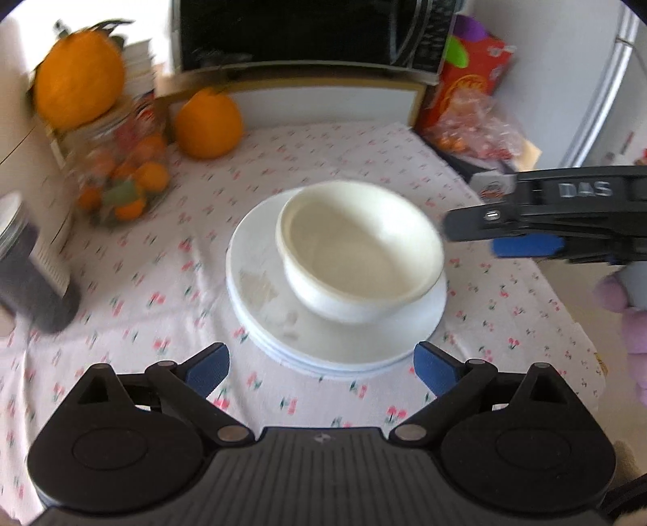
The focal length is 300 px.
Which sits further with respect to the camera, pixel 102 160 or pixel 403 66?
pixel 403 66

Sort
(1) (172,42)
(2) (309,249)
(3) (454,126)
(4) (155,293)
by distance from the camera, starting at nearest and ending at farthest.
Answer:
(2) (309,249) < (4) (155,293) < (1) (172,42) < (3) (454,126)

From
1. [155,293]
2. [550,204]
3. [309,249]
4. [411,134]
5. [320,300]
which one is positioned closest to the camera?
[550,204]

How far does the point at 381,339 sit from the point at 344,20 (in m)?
0.425

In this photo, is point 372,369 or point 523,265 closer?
point 372,369

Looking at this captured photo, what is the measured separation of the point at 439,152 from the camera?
0.659 m

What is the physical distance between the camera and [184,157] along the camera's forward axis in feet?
1.182

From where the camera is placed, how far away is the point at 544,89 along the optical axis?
514mm

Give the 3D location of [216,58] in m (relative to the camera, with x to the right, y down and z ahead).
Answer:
(-0.137, -0.280, 0.300)

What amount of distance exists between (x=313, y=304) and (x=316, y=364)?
0.038 metres

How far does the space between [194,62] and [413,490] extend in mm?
437

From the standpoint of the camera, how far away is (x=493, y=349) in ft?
0.809

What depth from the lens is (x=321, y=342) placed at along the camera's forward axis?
200 mm

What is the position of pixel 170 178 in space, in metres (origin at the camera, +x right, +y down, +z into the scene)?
(-0.190, -0.120, 0.330)

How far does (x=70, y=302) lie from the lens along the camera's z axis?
0.203 m

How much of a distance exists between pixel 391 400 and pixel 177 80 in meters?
0.527

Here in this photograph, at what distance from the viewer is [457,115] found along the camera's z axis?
62.7 cm

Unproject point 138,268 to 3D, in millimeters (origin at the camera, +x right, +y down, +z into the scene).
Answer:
(-174, -5, 249)

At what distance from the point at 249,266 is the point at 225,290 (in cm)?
4.1

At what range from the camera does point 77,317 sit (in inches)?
8.21

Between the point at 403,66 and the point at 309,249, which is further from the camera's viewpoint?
the point at 403,66

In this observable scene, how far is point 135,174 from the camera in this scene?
0.268m

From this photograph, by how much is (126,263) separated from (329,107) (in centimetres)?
41.4
